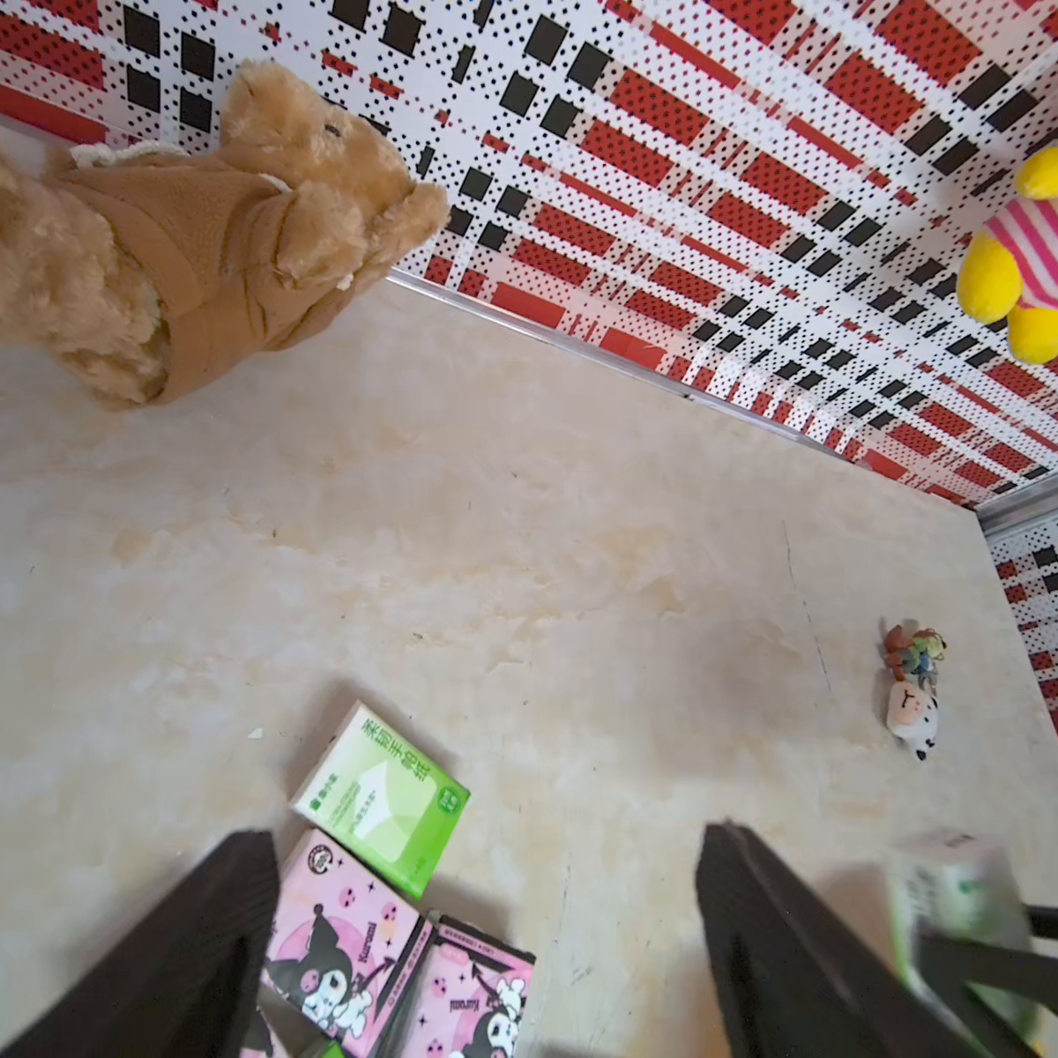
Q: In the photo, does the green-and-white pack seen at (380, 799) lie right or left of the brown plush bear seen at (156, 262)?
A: Right.
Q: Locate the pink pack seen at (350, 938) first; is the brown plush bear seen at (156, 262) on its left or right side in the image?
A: Left.
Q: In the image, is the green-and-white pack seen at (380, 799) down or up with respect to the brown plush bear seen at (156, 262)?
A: Down.
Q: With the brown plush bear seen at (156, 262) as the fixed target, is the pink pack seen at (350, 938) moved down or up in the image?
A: Up.
